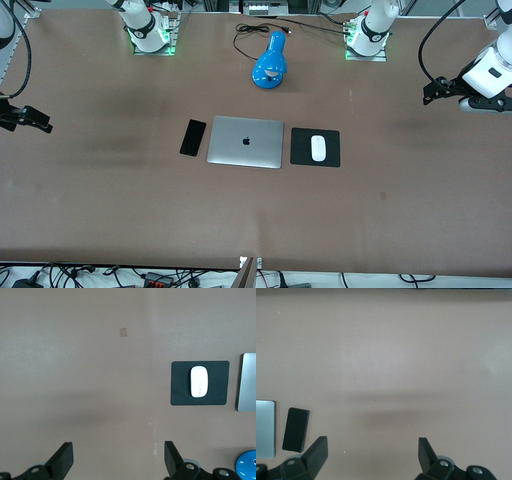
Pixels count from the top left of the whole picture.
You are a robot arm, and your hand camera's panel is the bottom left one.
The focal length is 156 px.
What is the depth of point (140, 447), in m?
0.605
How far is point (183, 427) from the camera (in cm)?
58.8
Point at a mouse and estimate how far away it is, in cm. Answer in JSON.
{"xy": [199, 382], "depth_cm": 54.2}
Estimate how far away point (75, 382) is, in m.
0.574
